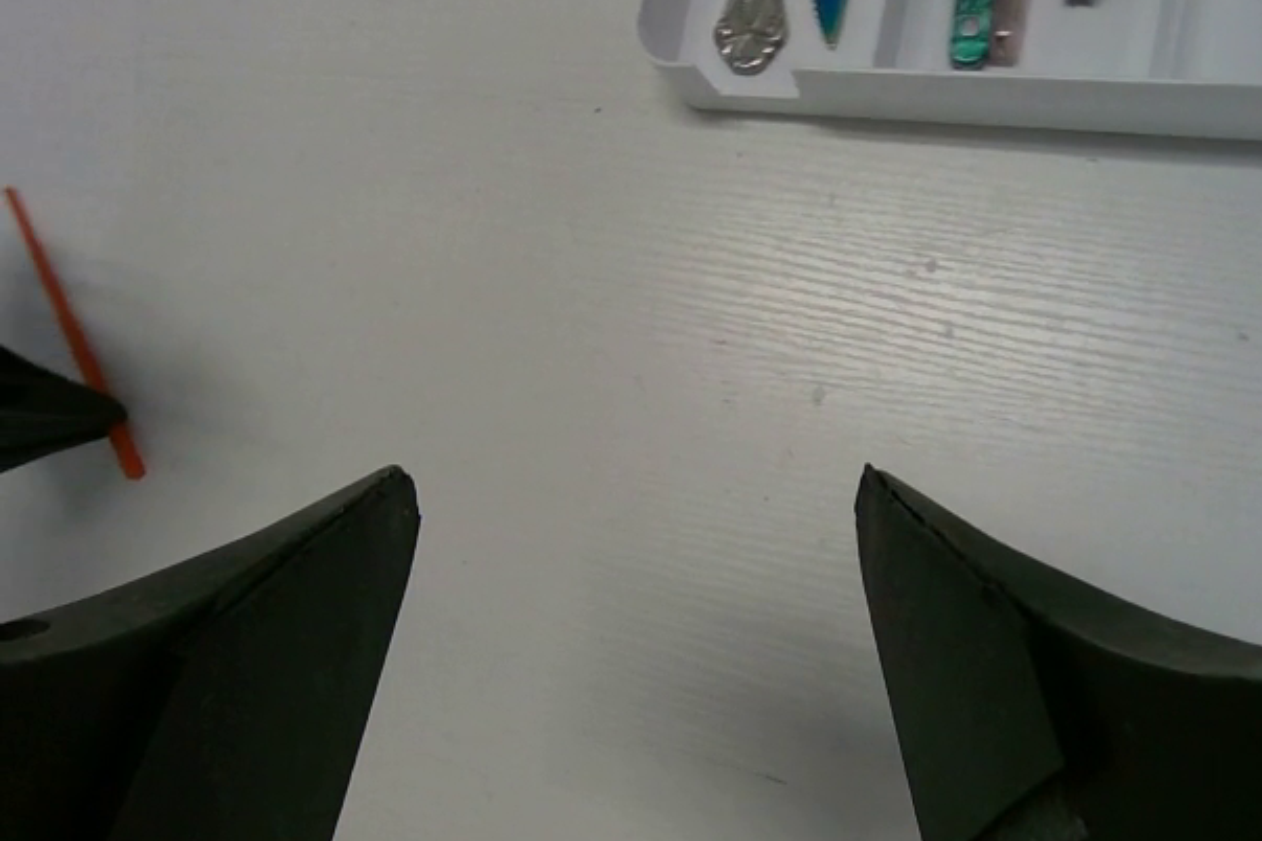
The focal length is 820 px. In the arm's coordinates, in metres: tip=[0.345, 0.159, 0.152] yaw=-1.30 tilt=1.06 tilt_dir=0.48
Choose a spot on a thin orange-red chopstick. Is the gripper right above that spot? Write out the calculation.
Thin orange-red chopstick: pixel (91, 369)
Where the gripper would land: (796, 496)
Offset right in the picture ≈ -0.350 m
Offset up in the picture ≈ 0.062 m
Picture right, in the arm's axes = (cos(yaw), sin(yaw)) = (cos(-1.30), sin(-1.30)) = (0.267, -0.964)
Picture up, in the arm's axes = (-sin(yaw), cos(yaw)) = (0.964, 0.267)
Move = offset right * picture right + offset up * picture up = -0.350 * (0.267, -0.964) + 0.062 * (0.964, 0.267) = (-0.034, 0.354) m
Target = tip + move = (0.345, 0.159) + (-0.034, 0.354) = (0.311, 0.513) m
Length of the move = sqrt((-0.034)^2 + 0.354^2) = 0.356 m
Lined up (within 0.02 m)? 0.356 >= 0.02, so no
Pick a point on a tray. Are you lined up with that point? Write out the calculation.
Tray: pixel (1187, 44)
Where the gripper would land: (796, 496)
Offset right in the picture ≈ 0.123 m
Offset up in the picture ≈ 0.134 m
Picture right, in the arm's axes = (cos(yaw), sin(yaw)) = (cos(-1.30), sin(-1.30)) = (0.267, -0.964)
Picture up, in the arm's axes = (-sin(yaw), cos(yaw)) = (0.964, 0.267)
Move = offset right * picture right + offset up * picture up = 0.123 * (0.267, -0.964) + 0.134 * (0.964, 0.267) = (0.162, -0.083) m
Target = tip + move = (0.345, 0.159) + (0.162, -0.083) = (0.507, 0.076) m
Length of the move = sqrt(0.162^2 + (-0.083)^2) = 0.182 m
Lined up (within 0.02 m)? 0.182 >= 0.02, so no
